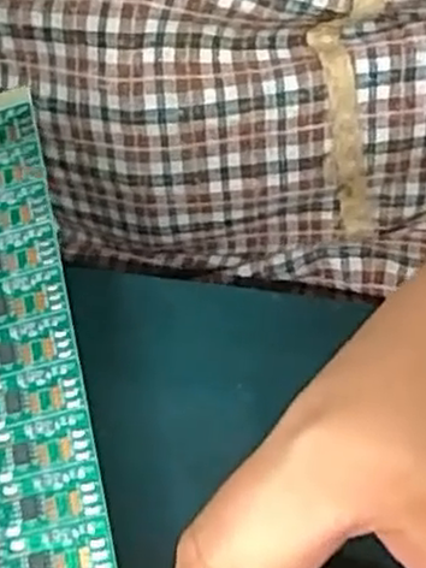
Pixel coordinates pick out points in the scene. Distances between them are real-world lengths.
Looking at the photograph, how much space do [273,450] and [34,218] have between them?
0.093m

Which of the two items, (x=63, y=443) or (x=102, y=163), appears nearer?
(x=63, y=443)

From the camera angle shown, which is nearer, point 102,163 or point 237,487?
point 237,487

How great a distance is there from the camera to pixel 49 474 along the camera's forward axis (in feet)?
0.623

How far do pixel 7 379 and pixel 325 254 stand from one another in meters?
0.109

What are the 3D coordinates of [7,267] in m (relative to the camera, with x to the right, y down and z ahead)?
(-0.051, -0.004, 0.207)

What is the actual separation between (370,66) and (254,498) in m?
0.144

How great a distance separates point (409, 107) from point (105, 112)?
91 mm

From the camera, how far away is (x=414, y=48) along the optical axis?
0.246 metres

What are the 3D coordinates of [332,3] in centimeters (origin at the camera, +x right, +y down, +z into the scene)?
(3.3, -7.8, 23.3)

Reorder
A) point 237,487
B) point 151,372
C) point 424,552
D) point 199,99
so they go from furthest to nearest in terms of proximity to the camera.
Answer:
point 199,99 → point 151,372 → point 237,487 → point 424,552

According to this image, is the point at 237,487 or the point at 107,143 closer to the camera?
the point at 237,487

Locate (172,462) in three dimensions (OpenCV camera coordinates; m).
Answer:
(-0.010, 0.043, 0.208)

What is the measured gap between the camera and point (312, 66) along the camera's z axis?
246 millimetres

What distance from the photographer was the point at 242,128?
9.93 inches

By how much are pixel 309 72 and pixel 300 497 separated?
140 millimetres

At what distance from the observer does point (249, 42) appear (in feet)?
0.822

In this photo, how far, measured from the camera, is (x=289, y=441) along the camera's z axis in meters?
0.150

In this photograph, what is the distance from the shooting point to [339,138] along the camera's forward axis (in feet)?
0.832

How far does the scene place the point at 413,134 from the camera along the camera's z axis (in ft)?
0.841

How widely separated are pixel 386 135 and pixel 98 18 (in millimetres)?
92

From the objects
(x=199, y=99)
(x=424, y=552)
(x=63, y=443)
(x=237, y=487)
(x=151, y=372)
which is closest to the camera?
(x=424, y=552)

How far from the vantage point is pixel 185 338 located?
0.721 ft
